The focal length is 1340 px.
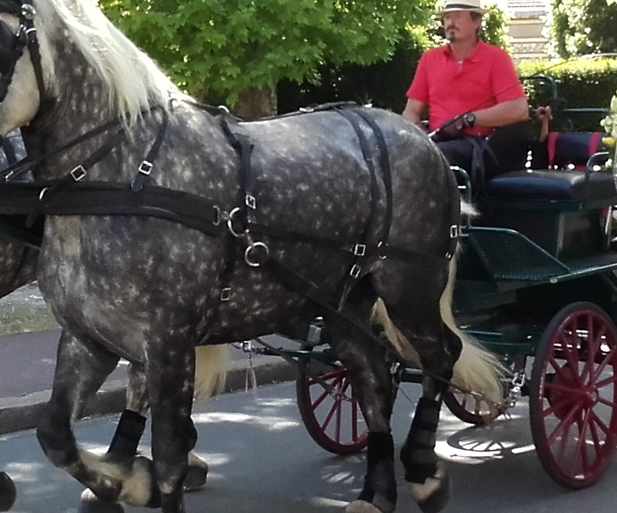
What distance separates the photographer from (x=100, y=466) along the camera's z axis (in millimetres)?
5200

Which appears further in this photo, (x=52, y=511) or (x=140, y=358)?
(x=52, y=511)

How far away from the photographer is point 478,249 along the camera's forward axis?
6.31m

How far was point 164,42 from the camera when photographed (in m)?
10.3

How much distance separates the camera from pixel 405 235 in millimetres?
5567

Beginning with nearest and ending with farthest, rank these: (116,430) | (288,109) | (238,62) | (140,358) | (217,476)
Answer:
(140,358) → (116,430) → (217,476) → (238,62) → (288,109)

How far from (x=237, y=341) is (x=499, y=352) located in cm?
164

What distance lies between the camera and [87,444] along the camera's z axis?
730cm

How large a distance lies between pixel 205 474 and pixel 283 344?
126 inches

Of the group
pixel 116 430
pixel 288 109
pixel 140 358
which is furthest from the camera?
pixel 288 109

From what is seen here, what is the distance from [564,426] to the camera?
20.4ft

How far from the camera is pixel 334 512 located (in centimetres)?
599

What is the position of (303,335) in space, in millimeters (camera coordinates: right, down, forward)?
(-23, 375, 6404)

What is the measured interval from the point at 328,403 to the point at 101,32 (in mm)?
4079

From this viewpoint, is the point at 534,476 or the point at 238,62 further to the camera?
the point at 238,62

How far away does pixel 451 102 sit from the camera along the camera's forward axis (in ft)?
22.9

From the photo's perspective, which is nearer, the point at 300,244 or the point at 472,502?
the point at 300,244

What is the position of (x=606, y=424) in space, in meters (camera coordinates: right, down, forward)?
(1.57, 0.88, 7.26)

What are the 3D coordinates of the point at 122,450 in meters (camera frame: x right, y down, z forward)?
(-0.76, 0.79, 5.50)

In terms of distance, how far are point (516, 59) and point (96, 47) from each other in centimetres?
3158

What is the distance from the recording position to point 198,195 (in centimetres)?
468

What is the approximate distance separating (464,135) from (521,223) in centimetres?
53

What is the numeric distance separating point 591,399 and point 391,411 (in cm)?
103
